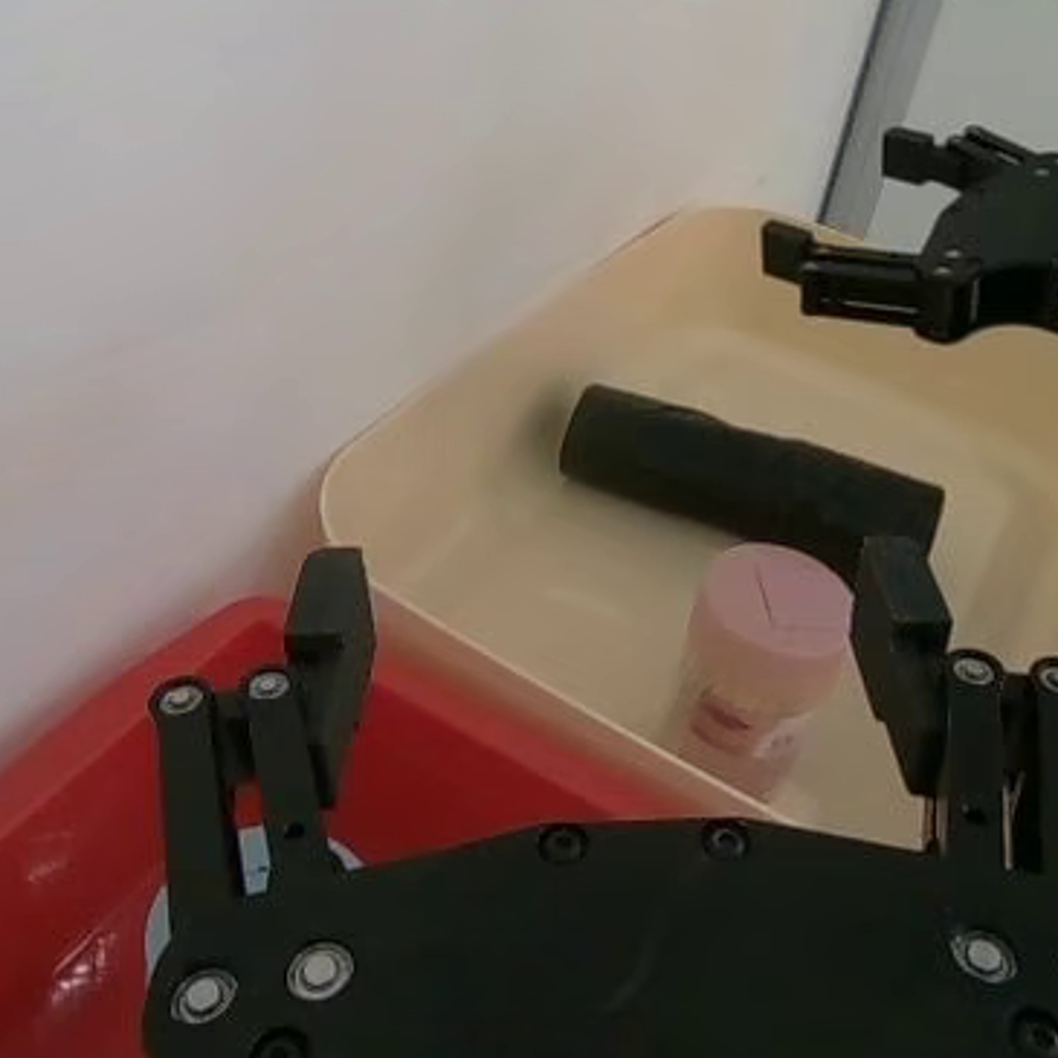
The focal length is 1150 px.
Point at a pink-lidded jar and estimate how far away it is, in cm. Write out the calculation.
Pixel: (769, 624)
Edge pixels: (688, 630), (825, 698)
Size in the image = sqrt((825 - 688)^2 + (698 - 630)^2) = 153 px
True size: about 4.9 cm
Distance from the camera = focal length * true size / size in the image = 1150 * 4.9 / 153 = 36.8 cm
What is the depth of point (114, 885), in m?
0.308
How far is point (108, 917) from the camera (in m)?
0.309
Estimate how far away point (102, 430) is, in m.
0.282
